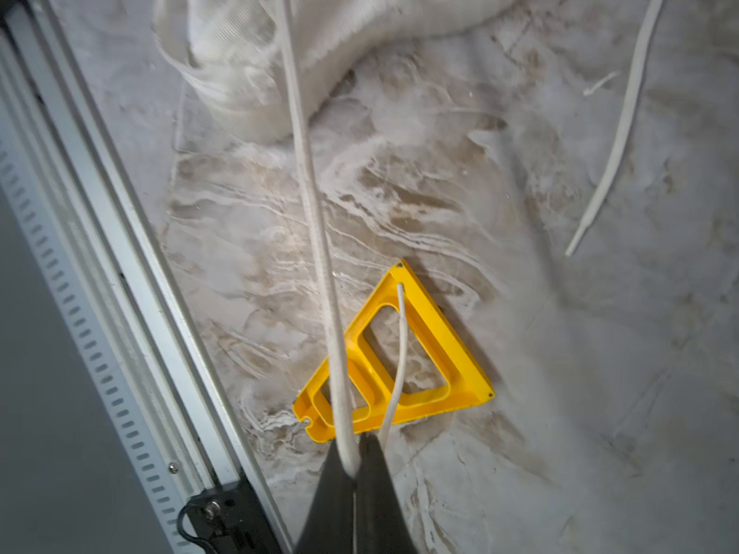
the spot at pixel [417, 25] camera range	168 mm
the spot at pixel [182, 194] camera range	231 mm
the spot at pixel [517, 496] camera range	212 mm
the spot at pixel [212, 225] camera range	230 mm
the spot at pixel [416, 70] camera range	184 mm
